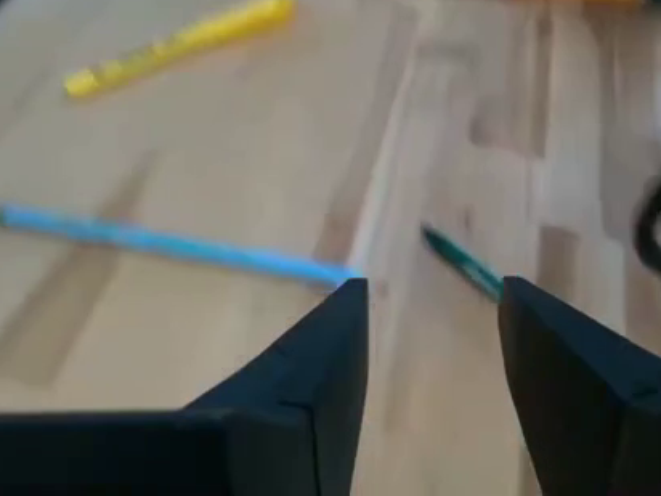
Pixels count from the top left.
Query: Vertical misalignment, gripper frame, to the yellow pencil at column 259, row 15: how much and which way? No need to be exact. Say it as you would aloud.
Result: Six centimetres up
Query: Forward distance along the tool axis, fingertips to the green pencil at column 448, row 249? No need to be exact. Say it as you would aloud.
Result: Thirteen centimetres
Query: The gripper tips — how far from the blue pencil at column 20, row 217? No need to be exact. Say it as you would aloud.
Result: Twenty centimetres
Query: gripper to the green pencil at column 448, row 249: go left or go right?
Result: Right
